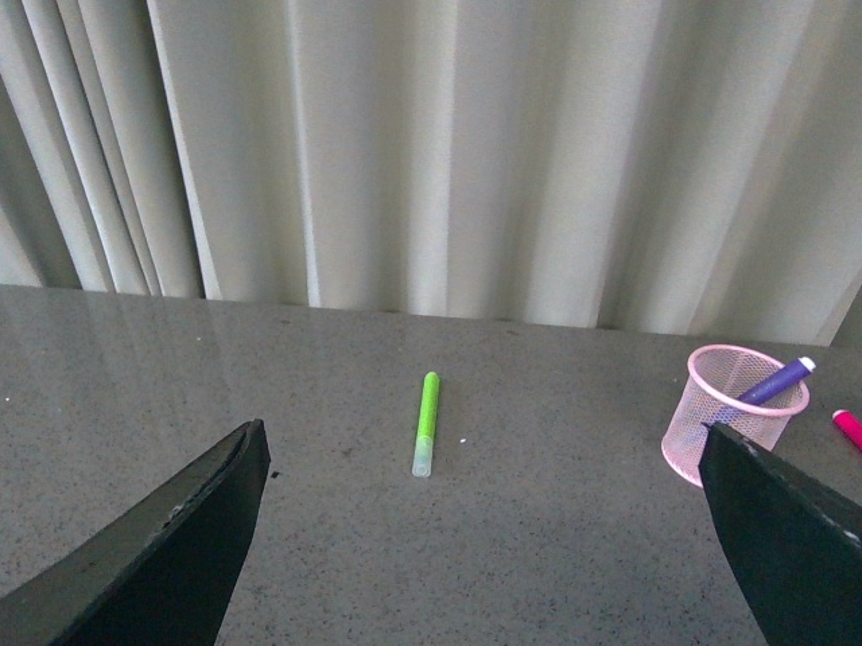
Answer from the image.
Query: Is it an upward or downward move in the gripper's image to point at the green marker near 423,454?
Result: down
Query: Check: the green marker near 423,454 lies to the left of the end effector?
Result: yep
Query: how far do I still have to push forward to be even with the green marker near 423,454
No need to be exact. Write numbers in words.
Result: two hundred seventy millimetres
